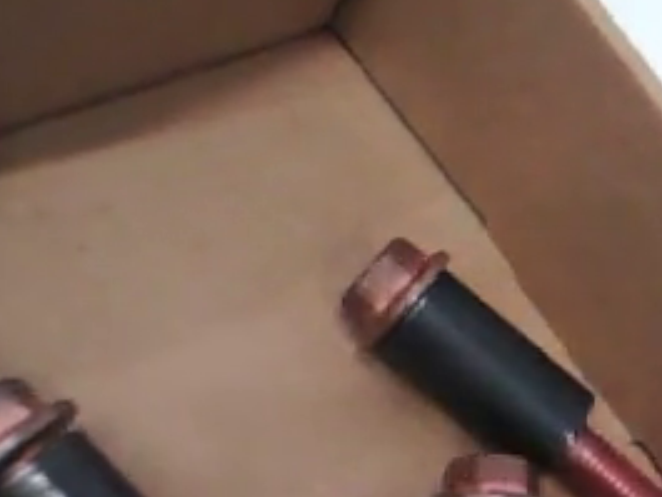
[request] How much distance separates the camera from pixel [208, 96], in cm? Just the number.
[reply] 21.8
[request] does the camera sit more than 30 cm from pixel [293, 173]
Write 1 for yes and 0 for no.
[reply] 0
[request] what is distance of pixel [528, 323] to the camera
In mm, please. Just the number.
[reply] 218
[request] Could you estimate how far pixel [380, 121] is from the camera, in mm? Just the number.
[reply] 229
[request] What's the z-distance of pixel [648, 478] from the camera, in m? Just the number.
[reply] 0.208
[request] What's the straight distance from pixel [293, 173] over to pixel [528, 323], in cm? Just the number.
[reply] 4.9
